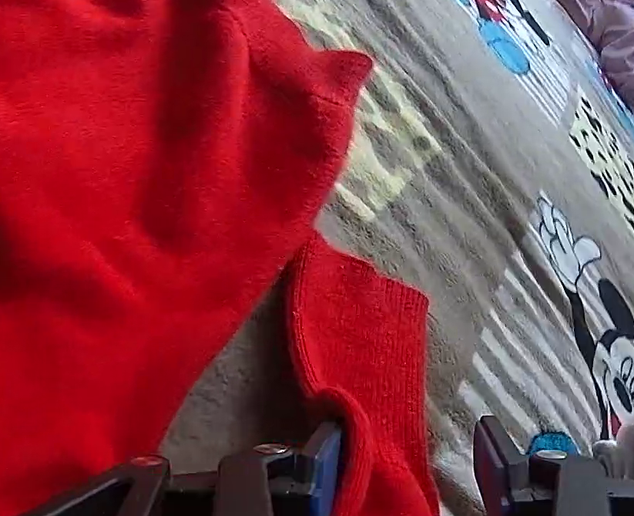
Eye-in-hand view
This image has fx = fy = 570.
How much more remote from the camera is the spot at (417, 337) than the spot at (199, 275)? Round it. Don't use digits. Three centimetres
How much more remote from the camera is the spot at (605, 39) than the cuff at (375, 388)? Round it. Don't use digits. Ninety centimetres
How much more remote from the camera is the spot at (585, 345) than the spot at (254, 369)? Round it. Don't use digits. Seventeen centimetres
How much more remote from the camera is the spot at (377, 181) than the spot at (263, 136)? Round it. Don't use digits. Six centimetres
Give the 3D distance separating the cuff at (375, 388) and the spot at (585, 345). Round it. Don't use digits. Twenty-four centimetres
